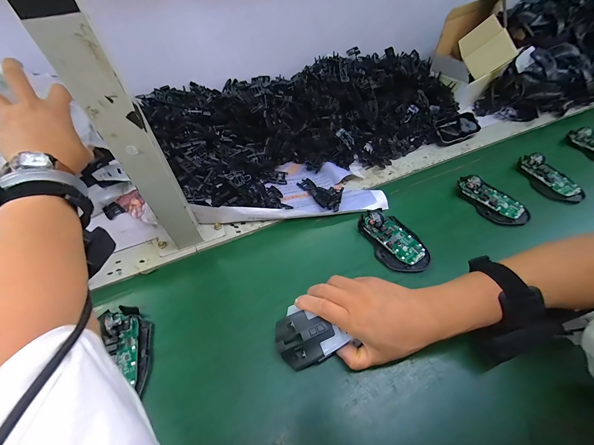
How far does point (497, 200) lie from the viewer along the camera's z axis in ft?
1.443

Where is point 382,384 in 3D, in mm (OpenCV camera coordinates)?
(92, 175, 279)

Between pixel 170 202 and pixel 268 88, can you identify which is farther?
pixel 268 88

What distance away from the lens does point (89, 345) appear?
6.74 inches

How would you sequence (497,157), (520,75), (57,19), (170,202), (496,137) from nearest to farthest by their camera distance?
(57,19) → (170,202) → (497,157) → (496,137) → (520,75)

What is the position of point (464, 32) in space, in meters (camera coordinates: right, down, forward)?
(0.407, -0.464, 0.630)

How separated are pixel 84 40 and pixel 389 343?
1.169 ft

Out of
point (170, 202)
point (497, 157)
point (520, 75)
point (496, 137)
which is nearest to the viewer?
point (170, 202)

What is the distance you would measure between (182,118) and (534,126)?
2.574ft

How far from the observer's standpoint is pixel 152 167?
0.274 m

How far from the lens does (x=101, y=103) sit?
0.214 m

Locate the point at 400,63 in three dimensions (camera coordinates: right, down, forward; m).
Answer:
(0.230, -0.353, 0.573)

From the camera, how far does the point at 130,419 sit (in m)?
0.151

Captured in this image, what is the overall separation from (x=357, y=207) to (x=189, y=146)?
0.299 m

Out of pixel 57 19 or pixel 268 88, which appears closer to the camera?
pixel 57 19

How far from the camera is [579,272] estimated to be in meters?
0.247

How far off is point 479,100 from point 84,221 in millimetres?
838

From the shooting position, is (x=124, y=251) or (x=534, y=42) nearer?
(x=124, y=251)

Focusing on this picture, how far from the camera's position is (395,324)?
25.8 cm

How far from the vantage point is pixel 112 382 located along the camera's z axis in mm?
164

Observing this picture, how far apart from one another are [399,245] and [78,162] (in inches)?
16.73

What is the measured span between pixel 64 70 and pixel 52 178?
104 mm

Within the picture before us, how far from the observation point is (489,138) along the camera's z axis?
0.578 meters
